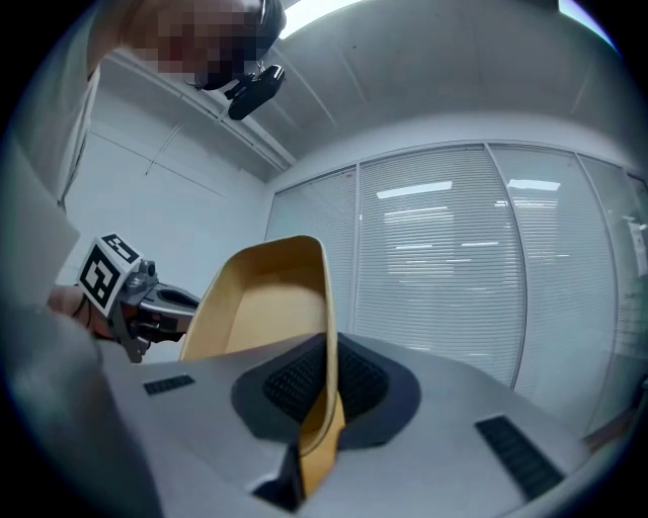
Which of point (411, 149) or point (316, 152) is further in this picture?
point (316, 152)

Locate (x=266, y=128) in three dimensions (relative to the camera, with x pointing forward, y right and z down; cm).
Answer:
(157.8, -77.0, -167.7)

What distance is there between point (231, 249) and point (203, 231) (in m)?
0.331

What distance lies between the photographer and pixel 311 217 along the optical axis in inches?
52.08

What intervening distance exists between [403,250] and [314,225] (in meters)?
0.740

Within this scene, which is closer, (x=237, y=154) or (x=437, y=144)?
(x=437, y=144)

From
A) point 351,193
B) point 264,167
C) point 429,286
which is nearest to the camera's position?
point 429,286

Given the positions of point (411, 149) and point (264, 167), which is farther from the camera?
point (264, 167)

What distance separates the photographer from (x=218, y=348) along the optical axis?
11.9 cm

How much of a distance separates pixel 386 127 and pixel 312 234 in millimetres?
1207

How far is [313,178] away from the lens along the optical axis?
1.387m

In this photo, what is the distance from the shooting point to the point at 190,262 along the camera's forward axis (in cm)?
109.1

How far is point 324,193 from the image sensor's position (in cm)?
130.1

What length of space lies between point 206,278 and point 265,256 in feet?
4.811

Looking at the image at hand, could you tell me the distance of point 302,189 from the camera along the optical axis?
1.458m

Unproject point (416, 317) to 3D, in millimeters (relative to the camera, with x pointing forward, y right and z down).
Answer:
(776, 526, 348)

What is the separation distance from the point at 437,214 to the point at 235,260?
1067 millimetres

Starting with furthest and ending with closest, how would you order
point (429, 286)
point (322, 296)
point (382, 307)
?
point (382, 307) > point (429, 286) > point (322, 296)

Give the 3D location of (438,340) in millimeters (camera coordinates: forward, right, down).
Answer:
(680, 635, 469)

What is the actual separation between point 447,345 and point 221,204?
2.143m

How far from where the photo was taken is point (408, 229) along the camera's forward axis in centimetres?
89.6

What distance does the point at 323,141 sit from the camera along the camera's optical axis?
57.44 inches

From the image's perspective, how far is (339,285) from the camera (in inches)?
42.11
